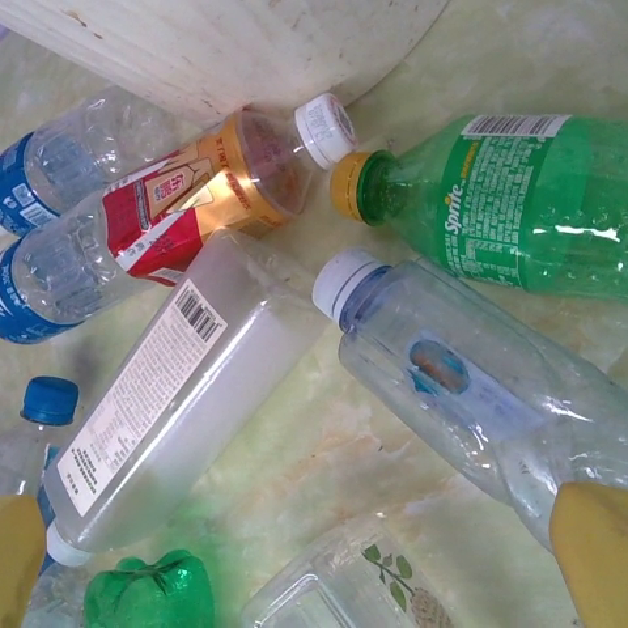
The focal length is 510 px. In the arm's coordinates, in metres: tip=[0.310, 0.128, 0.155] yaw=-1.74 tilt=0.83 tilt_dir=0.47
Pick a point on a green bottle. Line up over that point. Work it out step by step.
Green bottle: pixel (558, 196)
Spot straight below the gripper: (452, 465)
Error right in the picture ≈ 0.043 m
Error up in the picture ≈ 0.080 m
Picture right, in the arm's axes = (cos(yaw), sin(yaw)) = (cos(-1.74), sin(-1.74)) = (-0.168, -0.986)
Picture up, in the arm's axes = (-sin(yaw), cos(yaw)) = (0.986, -0.168)
Move = error right * picture right + error up * picture up = 0.043 * (-0.168, -0.986) + 0.080 * (0.986, -0.168) = (0.072, -0.056) m
Target = tip + move = (0.310, 0.128) + (0.072, -0.056) = (0.382, 0.072) m
Distance to move = sqrt(0.072^2 + (-0.056)^2) = 0.091 m
Lined up already (within 0.02 m)? 0.091 >= 0.02, so no
